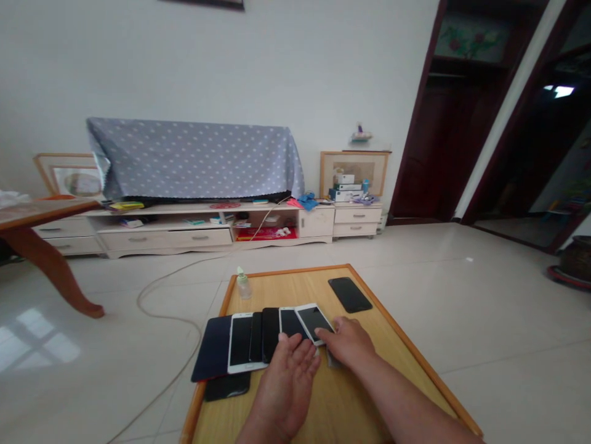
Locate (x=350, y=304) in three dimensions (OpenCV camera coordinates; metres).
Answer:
(0.158, 0.310, 0.530)

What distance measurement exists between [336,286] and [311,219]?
114.1 cm

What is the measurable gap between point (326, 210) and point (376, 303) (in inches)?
50.00

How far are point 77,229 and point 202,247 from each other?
39.55 inches

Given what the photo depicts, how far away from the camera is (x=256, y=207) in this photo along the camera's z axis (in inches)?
68.51

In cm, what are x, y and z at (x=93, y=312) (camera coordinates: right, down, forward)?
(-113.9, 68.7, 122.9)

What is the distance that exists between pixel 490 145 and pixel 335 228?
2.042 meters

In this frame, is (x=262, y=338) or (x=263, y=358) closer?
(x=263, y=358)

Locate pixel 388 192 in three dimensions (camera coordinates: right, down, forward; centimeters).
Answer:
(106.0, -44.4, 214.1)

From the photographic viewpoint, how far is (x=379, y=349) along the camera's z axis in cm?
39.1

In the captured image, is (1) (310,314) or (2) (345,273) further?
(2) (345,273)

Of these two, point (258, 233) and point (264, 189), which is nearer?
point (264, 189)

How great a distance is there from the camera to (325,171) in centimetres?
191.0

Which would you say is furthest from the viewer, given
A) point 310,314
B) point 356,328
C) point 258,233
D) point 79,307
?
point 258,233

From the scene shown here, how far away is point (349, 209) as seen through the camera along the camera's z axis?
1.740m

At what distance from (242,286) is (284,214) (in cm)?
146.3

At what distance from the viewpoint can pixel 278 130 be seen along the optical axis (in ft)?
5.041

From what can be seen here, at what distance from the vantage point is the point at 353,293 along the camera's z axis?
57.3 cm

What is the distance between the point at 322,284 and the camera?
62.6 cm

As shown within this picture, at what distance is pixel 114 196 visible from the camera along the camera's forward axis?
6.048 ft

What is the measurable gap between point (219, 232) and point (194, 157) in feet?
2.587

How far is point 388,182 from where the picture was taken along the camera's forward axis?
209.9 centimetres

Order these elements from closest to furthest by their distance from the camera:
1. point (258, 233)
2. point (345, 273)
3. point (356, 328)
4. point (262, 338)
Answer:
point (356, 328), point (262, 338), point (345, 273), point (258, 233)
